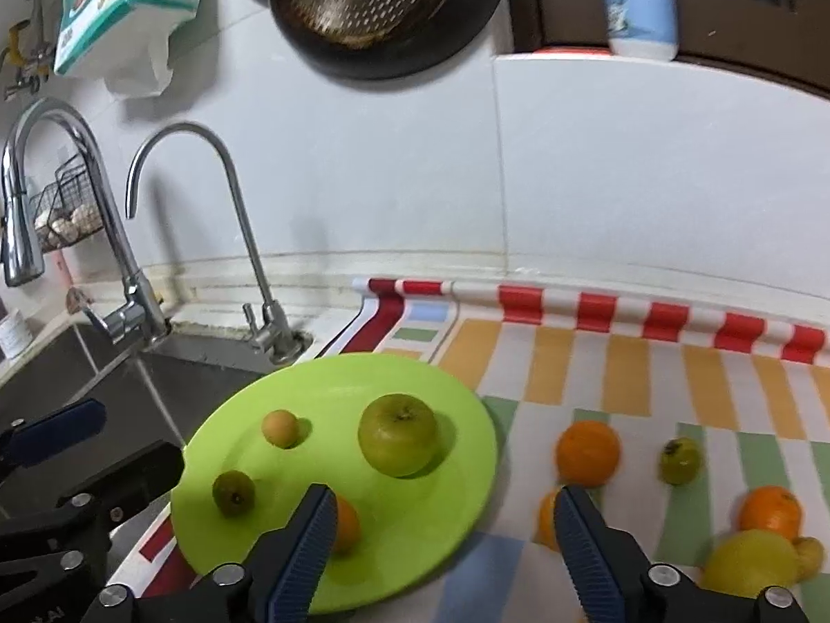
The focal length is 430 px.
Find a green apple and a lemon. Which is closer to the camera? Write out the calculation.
Green apple: pixel (398, 433), depth ≈ 23.6 cm
Lemon: pixel (751, 563), depth ≈ 14.1 cm
Compare the depths: 14.1 < 23.6
Closer to the camera: lemon
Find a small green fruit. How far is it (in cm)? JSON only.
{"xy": [234, 493], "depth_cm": 22.8}
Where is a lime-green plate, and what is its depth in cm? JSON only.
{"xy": [474, 452], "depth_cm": 25.4}
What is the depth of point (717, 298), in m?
0.327
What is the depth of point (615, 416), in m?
0.287
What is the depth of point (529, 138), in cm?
31.3
